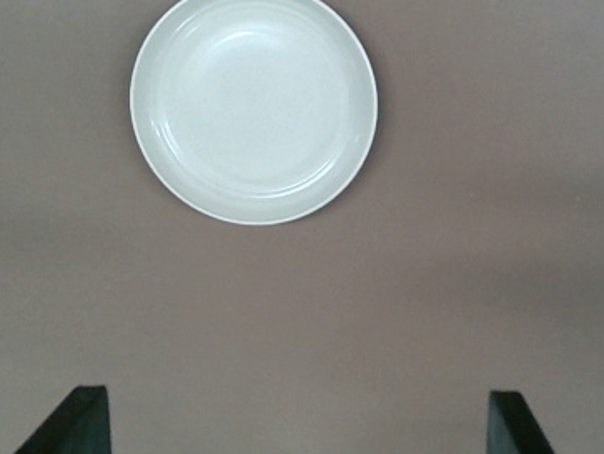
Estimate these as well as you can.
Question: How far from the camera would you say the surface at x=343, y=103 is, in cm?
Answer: 52

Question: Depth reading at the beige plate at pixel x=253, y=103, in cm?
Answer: 54

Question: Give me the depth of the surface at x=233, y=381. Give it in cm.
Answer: 63

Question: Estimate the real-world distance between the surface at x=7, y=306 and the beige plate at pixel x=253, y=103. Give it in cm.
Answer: 30

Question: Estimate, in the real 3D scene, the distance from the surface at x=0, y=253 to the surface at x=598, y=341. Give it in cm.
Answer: 55

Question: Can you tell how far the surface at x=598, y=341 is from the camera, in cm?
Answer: 59

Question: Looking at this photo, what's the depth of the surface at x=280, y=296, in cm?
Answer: 60

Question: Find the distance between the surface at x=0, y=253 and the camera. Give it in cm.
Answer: 60

